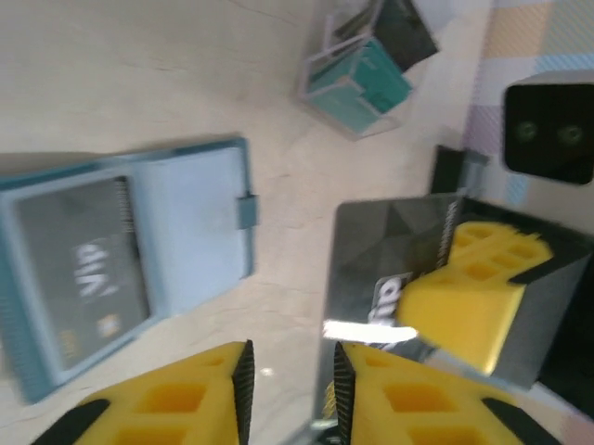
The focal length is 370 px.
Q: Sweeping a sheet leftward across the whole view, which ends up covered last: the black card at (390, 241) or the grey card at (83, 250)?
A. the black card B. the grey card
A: B
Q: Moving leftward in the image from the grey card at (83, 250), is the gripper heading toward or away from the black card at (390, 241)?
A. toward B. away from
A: B
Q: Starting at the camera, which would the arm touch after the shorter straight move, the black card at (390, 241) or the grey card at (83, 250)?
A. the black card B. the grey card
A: A
